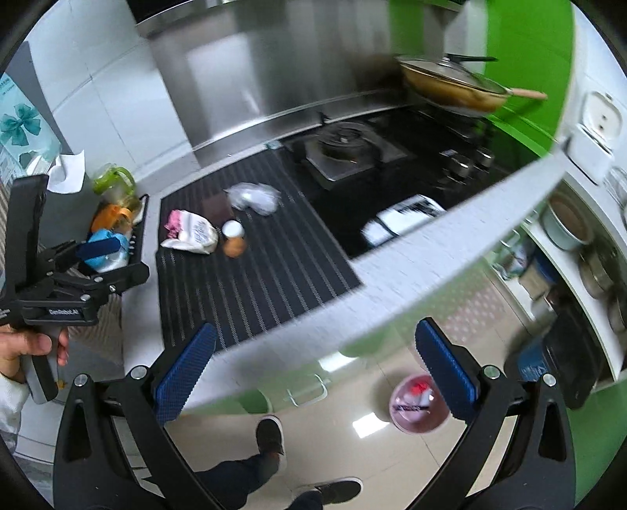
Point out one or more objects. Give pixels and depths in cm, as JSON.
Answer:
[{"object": "pink bin", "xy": [417, 403], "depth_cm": 70.5}, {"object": "lidded pan", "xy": [450, 86], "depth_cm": 38.3}, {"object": "bag", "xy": [193, 235], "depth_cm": 38.7}, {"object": "gas stove", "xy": [345, 149], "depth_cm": 44.1}, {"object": "bottle", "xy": [234, 239], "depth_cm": 37.2}]

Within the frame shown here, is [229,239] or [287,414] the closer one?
[229,239]

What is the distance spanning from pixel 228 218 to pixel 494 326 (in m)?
1.245

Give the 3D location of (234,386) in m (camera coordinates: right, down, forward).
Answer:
(-0.096, 0.161, 0.253)

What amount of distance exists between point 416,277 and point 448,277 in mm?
50

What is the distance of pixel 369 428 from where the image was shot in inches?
30.60

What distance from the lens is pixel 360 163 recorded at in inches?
17.62

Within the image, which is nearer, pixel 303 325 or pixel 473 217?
pixel 303 325

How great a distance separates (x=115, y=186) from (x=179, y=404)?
0.597 meters

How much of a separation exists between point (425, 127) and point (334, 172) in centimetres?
33.5

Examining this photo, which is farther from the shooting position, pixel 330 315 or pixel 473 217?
pixel 473 217

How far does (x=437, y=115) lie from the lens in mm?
571

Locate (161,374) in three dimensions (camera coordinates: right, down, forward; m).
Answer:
(-0.054, 0.042, 0.065)

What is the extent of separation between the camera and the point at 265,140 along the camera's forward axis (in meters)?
0.587

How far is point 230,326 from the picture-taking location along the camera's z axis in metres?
0.300

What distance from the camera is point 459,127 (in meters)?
0.519

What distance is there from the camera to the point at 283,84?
1.625 feet

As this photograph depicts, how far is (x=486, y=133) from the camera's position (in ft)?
1.594
